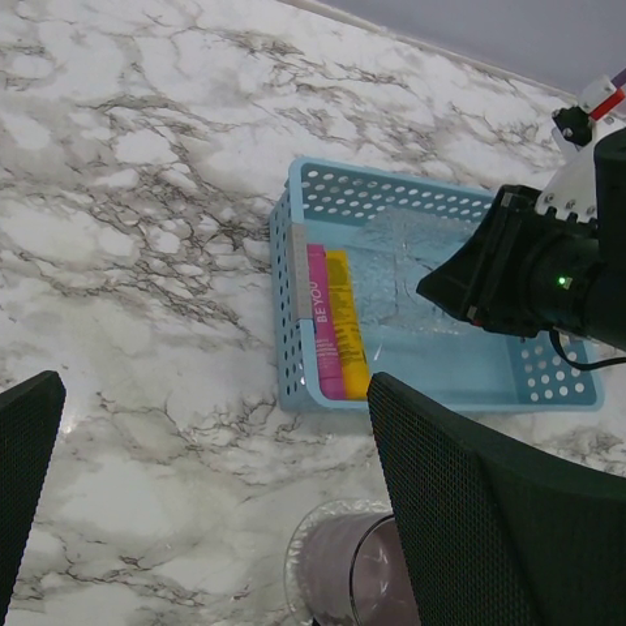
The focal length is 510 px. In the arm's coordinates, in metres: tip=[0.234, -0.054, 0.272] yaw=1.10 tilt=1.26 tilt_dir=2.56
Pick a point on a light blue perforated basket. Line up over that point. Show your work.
Light blue perforated basket: at (477, 372)
Where the gripper would land: (114, 464)
Offset right in the picture ≈ 0.354 m
Offset up in the picture ≈ 0.102 m
Picture right, in the arm's axes = (cos(yaw), sin(yaw)) = (cos(1.10), sin(1.10)) = (0.454, 0.891)
Picture up, in the arm's axes = (-sin(yaw), cos(yaw)) = (-0.891, 0.454)
Move = offset right × picture right + offset up × picture up = 0.354 × (0.454, 0.891) + 0.102 × (-0.891, 0.454) = (0.070, 0.362) m
Target = tip + move = (0.234, -0.054) + (0.070, 0.362) = (0.304, 0.308) m
Distance to move = √(0.070² + 0.362²) = 0.369 m
Lined up to begin with (within 0.02 m)? 0.369 ≥ 0.02, so no
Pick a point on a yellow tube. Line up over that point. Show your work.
Yellow tube: at (347, 333)
Where the gripper would land: (114, 464)
Offset right in the picture ≈ 0.188 m
Offset up in the picture ≈ 0.115 m
Picture right, in the arm's axes = (cos(yaw), sin(yaw)) = (cos(1.10), sin(1.10)) = (0.454, 0.891)
Picture up, in the arm's axes = (-sin(yaw), cos(yaw)) = (-0.891, 0.454)
Move = offset right × picture right + offset up × picture up = 0.188 × (0.454, 0.891) + 0.115 × (-0.891, 0.454) = (-0.017, 0.220) m
Target = tip + move = (0.234, -0.054) + (-0.017, 0.220) = (0.217, 0.166) m
Distance to move = √((-0.017)² + 0.220²) = 0.221 m
Lined up to begin with (within 0.02 m)? 0.221 ≥ 0.02, so no
